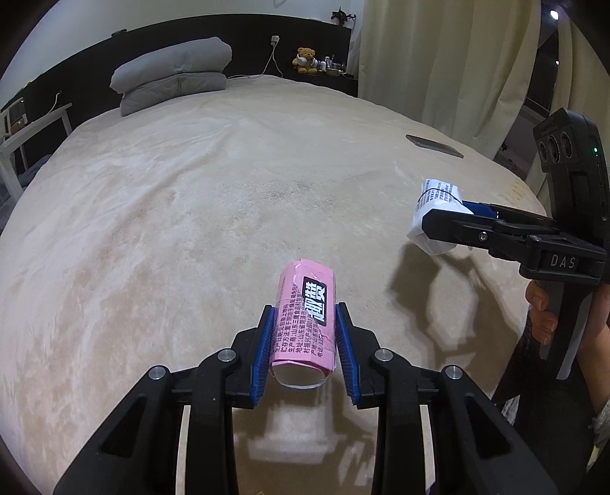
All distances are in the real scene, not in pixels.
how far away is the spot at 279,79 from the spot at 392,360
1670 millimeters.
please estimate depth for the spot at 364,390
64 millimeters.
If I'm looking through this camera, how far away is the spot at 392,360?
72 millimeters.
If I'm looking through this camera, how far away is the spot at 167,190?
263 millimeters.
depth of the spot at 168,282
182 millimeters.
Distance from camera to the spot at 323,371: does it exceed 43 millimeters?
Yes.
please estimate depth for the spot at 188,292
179 millimeters.
